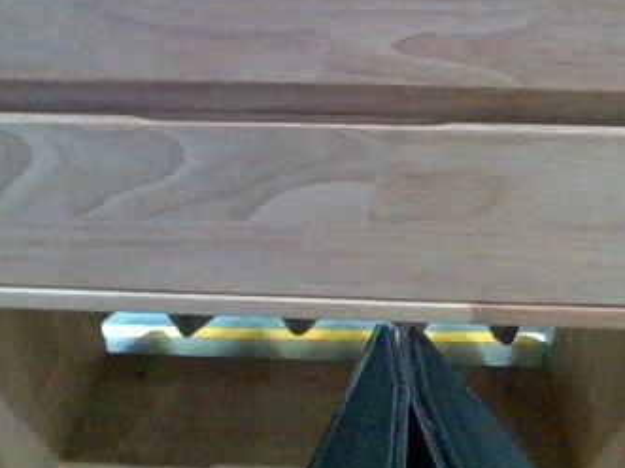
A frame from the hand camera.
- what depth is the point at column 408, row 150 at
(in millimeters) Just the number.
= 436
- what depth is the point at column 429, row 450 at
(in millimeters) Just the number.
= 79
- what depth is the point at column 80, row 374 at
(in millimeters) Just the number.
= 865
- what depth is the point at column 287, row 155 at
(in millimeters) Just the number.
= 446
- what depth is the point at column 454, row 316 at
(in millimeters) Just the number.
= 504
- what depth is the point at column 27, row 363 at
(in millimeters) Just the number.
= 736
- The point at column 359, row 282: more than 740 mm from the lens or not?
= no
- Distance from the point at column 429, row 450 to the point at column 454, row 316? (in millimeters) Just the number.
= 434
